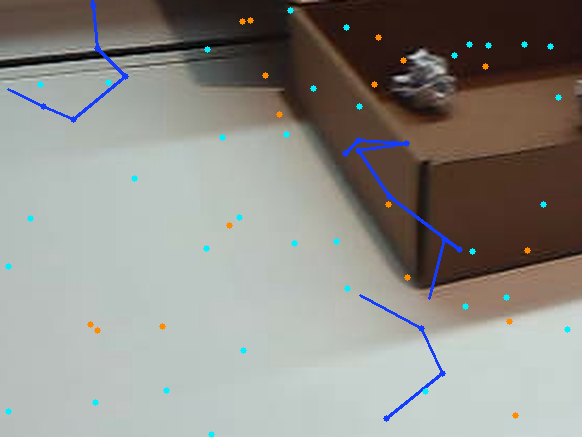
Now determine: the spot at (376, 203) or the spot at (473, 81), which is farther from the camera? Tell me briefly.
That would be the spot at (473, 81).
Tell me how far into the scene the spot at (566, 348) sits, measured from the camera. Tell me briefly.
Its depth is about 37.7 centimetres.
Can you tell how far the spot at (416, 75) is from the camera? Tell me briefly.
It's about 54.1 centimetres away.
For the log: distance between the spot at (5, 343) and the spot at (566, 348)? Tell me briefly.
About 22.0 centimetres apart.
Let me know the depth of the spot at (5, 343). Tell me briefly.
39.8 centimetres or so.
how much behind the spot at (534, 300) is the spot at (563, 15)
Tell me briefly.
Roughly 17.2 centimetres farther from the camera.
